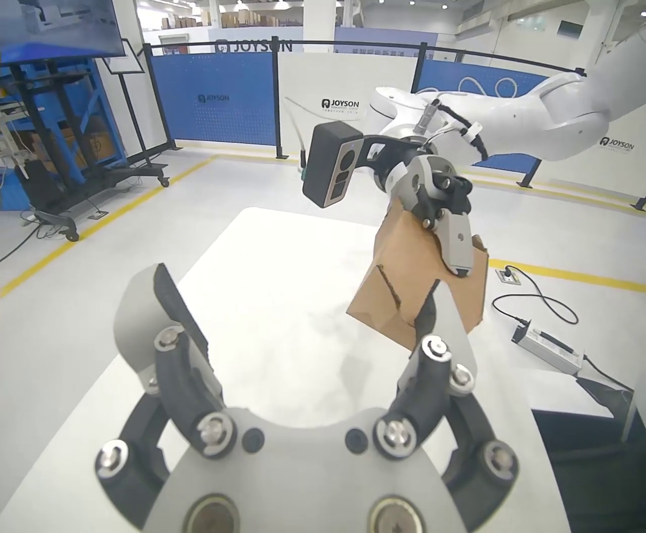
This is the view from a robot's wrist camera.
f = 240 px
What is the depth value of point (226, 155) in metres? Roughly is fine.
3.1 m
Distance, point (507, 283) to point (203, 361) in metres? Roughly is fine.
1.8 m
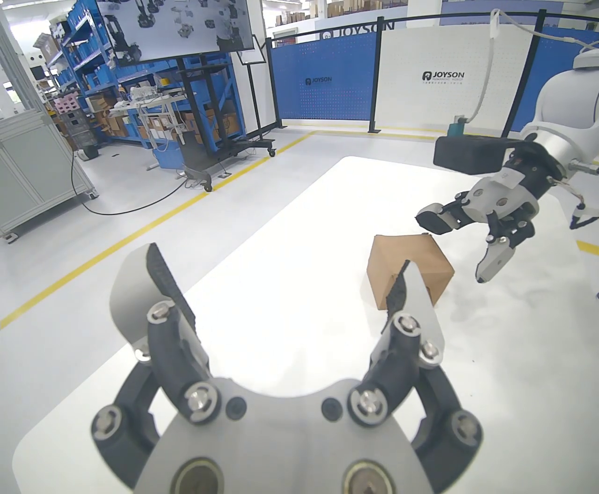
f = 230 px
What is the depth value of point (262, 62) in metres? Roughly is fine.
2.7 m
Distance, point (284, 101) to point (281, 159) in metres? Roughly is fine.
1.5 m
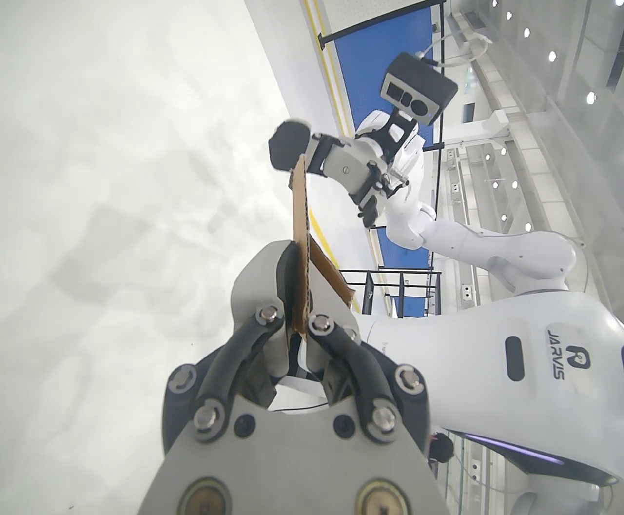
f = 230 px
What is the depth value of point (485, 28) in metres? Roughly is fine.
4.3 m
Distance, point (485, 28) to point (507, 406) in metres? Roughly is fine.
7.5 m
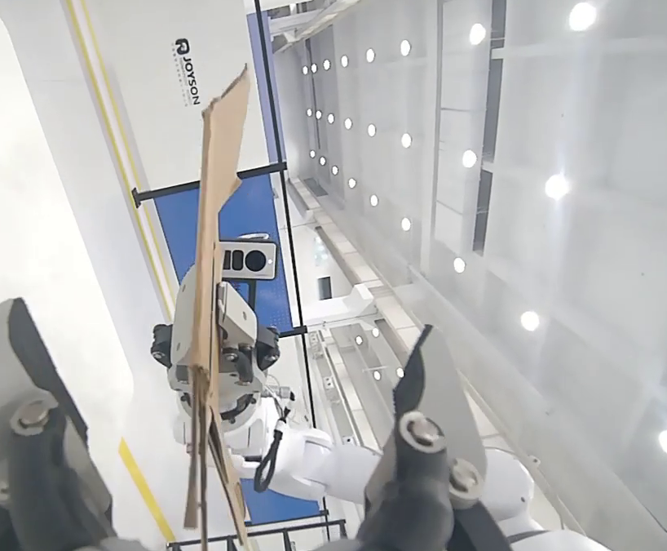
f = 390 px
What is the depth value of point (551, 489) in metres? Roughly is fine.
4.2 m
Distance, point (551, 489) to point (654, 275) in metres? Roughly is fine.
2.4 m
